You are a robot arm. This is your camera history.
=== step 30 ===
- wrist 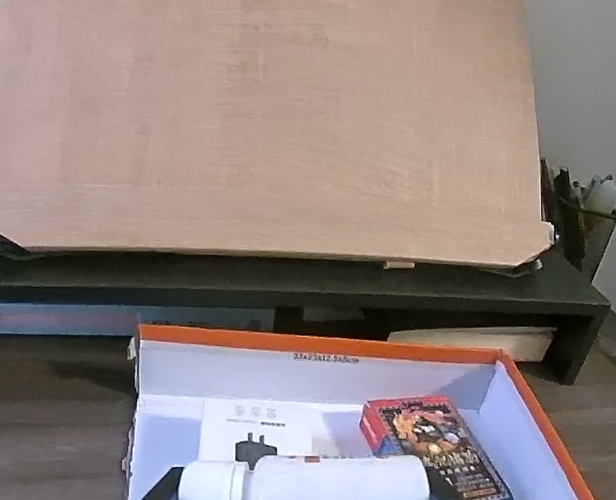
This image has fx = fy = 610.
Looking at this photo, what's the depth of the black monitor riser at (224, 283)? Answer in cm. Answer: Approximately 33.5cm.
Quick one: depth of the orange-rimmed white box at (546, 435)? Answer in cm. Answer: Approximately 31.1cm.
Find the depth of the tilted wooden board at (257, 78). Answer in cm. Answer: Approximately 38.2cm.
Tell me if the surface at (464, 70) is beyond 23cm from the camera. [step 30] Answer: Yes.
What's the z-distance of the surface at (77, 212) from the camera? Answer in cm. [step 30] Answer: Approximately 33.0cm.
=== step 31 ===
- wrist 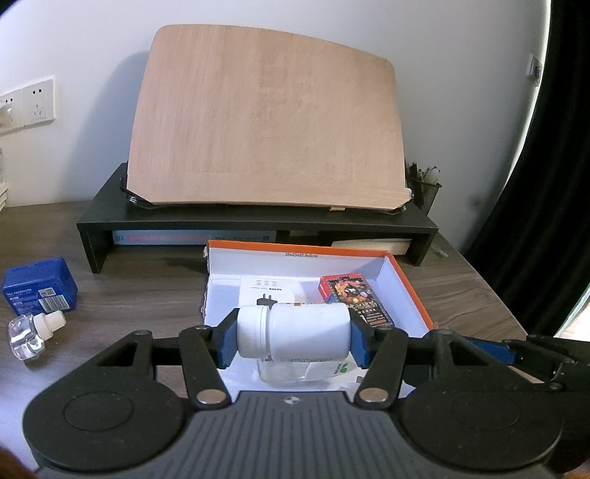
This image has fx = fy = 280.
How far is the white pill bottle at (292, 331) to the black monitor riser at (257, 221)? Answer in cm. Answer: Approximately 19.3cm.
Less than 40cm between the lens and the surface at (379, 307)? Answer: Yes.
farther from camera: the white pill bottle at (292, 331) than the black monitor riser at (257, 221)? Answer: No.
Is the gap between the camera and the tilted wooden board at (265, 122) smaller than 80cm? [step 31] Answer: Yes.
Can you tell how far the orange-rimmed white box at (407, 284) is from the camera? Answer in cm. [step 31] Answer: Approximately 29.8cm.
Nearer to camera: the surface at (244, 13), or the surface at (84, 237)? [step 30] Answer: The surface at (84, 237).
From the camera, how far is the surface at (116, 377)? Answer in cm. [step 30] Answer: Approximately 36.0cm.
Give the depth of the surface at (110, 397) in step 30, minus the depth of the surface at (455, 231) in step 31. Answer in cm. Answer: -39.8cm.
